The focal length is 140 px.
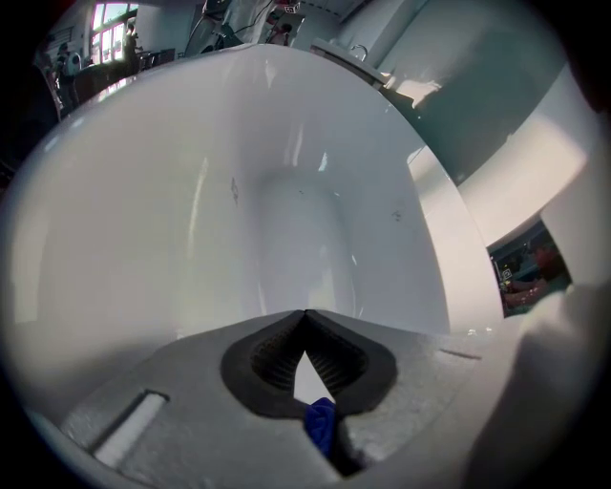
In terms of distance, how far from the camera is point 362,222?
56.2cm

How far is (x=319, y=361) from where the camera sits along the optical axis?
8.2 cm

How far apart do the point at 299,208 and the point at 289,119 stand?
1.255ft

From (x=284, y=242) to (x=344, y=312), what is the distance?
0.318 metres

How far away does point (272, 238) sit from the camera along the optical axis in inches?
19.26

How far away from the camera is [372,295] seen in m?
0.460

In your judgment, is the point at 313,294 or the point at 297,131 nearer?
the point at 313,294

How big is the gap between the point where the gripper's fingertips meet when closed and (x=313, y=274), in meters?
0.371

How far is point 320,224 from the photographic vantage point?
1.926 ft

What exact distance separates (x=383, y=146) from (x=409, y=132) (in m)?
0.125

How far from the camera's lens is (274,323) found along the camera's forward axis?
0.080m

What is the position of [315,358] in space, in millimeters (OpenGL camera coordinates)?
(7, -84, -87)

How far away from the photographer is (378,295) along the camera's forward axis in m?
0.445

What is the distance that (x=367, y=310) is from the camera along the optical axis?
45.6cm

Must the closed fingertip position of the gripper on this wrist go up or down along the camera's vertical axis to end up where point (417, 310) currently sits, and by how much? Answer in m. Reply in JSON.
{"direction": "down", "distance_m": 0.149}

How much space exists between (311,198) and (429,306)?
1.979 feet

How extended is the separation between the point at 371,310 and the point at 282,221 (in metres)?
0.460

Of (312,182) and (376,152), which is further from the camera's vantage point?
(312,182)

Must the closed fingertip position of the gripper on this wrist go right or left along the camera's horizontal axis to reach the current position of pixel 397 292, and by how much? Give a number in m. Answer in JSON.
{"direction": "right", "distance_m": 0.285}

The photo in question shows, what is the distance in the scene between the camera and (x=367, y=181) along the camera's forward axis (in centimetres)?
56.5

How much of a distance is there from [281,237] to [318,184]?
36.6 cm

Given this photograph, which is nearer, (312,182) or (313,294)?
(313,294)

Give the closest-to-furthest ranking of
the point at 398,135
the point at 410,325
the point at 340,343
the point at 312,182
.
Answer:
the point at 340,343, the point at 410,325, the point at 398,135, the point at 312,182

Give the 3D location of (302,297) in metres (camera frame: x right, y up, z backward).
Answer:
(-0.010, -0.171, -0.428)

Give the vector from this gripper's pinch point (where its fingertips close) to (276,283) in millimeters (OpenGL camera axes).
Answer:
(-96, -71, -311)

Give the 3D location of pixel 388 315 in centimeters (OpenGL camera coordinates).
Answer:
(26.9, -24.0, -40.1)

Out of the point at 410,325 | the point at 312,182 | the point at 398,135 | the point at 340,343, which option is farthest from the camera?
the point at 312,182
